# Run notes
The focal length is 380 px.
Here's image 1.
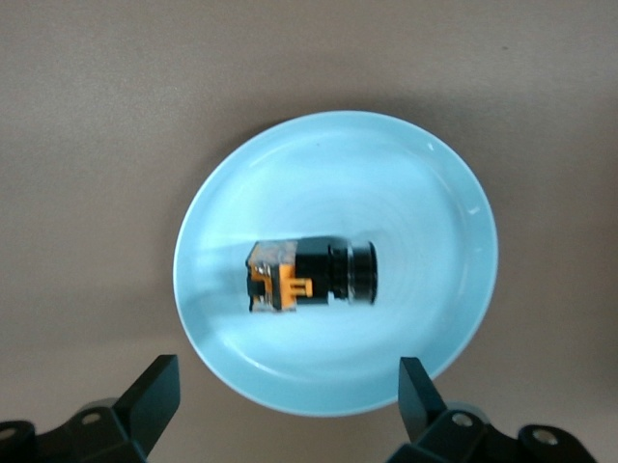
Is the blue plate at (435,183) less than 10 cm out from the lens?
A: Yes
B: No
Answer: B: No
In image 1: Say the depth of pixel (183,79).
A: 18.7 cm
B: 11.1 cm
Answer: A: 18.7 cm
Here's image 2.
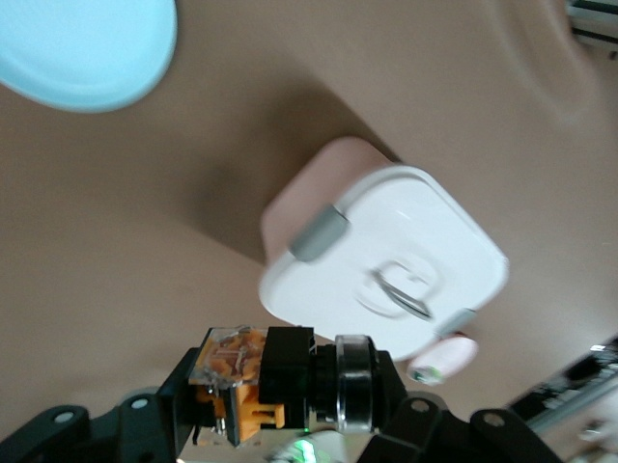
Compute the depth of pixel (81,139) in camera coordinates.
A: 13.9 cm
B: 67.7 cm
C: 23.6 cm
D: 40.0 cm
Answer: D: 40.0 cm
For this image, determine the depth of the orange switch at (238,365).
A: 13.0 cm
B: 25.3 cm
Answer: A: 13.0 cm
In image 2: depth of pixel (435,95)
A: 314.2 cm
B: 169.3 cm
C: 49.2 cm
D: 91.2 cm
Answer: C: 49.2 cm
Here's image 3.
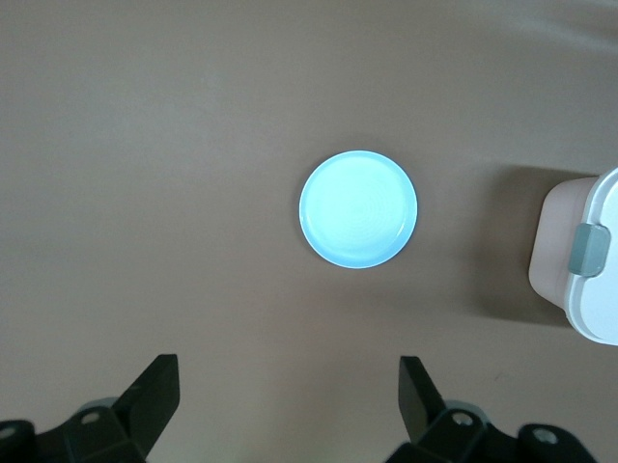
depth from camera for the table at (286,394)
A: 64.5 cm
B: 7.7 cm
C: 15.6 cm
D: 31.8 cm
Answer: A: 64.5 cm
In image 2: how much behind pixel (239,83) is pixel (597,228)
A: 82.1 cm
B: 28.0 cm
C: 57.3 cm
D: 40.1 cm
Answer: D: 40.1 cm
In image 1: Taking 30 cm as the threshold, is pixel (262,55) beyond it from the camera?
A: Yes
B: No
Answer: B: No
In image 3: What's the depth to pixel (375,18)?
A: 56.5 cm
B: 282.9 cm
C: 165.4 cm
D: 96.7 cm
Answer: A: 56.5 cm
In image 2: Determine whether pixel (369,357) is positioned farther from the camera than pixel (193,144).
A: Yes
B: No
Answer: B: No
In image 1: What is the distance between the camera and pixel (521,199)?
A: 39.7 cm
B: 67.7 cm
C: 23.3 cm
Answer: C: 23.3 cm
